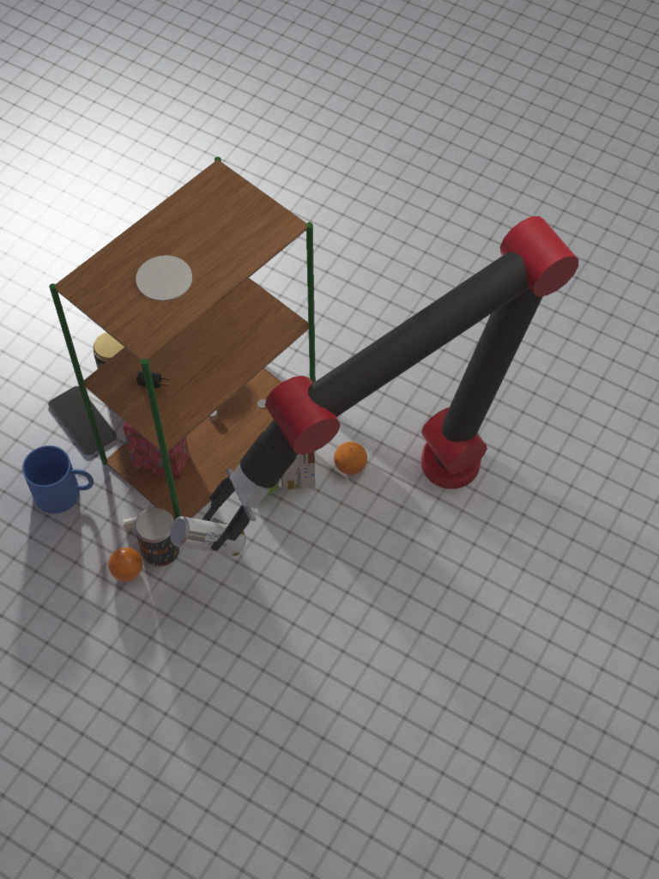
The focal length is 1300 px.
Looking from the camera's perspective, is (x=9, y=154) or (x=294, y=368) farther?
(x=9, y=154)

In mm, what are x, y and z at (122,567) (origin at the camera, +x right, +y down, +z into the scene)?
(-386, 239, 2416)

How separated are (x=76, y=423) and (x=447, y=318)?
896 millimetres

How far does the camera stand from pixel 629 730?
231.2 cm

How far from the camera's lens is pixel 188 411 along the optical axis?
2316mm

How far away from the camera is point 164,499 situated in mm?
2545

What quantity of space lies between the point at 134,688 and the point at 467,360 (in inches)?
38.09

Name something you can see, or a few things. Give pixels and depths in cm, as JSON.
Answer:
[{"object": "mug", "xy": [53, 479], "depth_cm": 257.1}, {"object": "coaster", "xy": [164, 278], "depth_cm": 210.9}]

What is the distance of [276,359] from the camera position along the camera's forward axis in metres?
2.73

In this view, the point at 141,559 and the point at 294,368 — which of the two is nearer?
the point at 141,559

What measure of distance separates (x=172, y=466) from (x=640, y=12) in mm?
1739

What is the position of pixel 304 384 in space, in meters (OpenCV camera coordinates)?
(-0.042, -0.090, 2.145)

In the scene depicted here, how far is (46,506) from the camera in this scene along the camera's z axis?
8.249ft

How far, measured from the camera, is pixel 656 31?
3237 mm

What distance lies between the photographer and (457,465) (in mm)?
2492

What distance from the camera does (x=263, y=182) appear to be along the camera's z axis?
298.0 centimetres

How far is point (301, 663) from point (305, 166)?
3.988 feet

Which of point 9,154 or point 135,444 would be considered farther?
point 9,154
